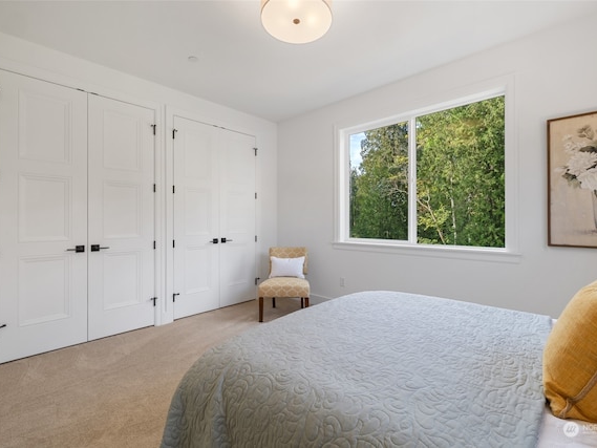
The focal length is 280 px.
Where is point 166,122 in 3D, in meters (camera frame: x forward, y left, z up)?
(3.22, 1.49, 1.15)

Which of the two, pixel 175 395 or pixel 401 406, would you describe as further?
pixel 175 395

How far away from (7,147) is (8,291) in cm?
116

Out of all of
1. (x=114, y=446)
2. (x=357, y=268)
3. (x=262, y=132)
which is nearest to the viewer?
(x=114, y=446)

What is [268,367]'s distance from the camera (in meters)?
0.97

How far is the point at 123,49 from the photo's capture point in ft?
8.25

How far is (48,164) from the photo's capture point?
252 centimetres

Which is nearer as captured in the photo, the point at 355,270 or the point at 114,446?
the point at 114,446

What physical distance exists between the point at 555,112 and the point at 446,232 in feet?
4.22

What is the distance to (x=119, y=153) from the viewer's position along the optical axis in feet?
9.56

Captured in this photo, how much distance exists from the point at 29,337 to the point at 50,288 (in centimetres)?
41

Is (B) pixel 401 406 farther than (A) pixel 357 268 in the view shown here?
No

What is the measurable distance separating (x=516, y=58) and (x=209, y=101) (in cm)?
321

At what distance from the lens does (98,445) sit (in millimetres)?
1486

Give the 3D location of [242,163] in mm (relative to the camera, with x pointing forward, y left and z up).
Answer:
(3984, 774, 857)

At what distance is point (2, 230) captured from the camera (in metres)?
2.32

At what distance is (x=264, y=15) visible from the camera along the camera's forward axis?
1679 mm

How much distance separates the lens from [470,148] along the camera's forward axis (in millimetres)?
2734

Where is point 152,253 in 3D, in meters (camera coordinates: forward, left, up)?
(3.15, 1.60, -0.32)

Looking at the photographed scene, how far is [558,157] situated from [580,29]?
0.95 metres

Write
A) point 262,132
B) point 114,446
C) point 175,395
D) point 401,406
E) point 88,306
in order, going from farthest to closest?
point 262,132, point 88,306, point 114,446, point 175,395, point 401,406

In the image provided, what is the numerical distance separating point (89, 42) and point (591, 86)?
3963 mm

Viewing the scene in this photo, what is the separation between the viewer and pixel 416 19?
208 centimetres
